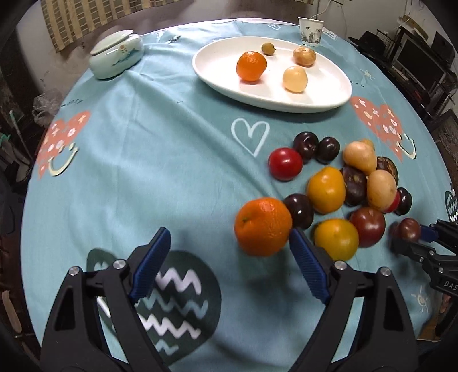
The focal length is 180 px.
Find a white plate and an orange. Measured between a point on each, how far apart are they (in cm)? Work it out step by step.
White plate: pixel (328, 89), depth ≈ 22.3 cm
Orange: pixel (263, 224), depth ≈ 11.1 cm
Gap across the image ≈ 22.4 cm
Depth gap = 22.3 - 11.1 = 11.2 cm
Straight-line distance = sqrt(gap across the image^2 + depth gap^2) = sqrt(22.4^2 + 11.2^2) = 25.0 cm
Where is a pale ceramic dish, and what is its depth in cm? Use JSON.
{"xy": [121, 49], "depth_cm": 22.8}
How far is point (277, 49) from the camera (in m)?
0.28
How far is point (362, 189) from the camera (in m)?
0.14
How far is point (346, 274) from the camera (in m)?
0.06
